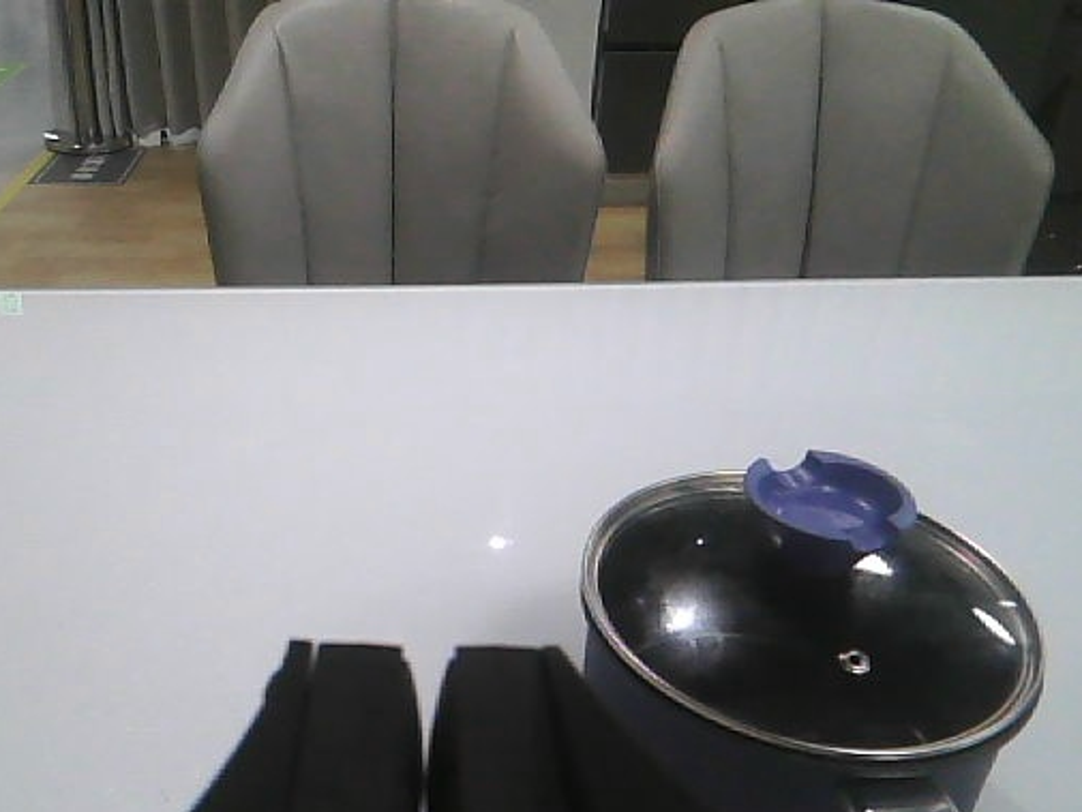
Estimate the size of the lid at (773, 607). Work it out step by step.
Physical size ≈ 16.8 cm
Edges: (588, 607), (1027, 607)
Apparent size = 1027 − 588 = 439 px
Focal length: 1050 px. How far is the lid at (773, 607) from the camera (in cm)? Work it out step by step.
Depth = focal length × physical size ÷ apparent size = 1050 × 16.8 ÷ 439 = 40.2 cm
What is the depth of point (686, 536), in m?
0.446
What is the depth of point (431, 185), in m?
1.298
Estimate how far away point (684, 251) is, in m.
1.244
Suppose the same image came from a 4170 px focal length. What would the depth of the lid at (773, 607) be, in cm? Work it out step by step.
Depth = focal length × physical size ÷ apparent size = 4170 × 16.8 ÷ 439 = 159.6 cm
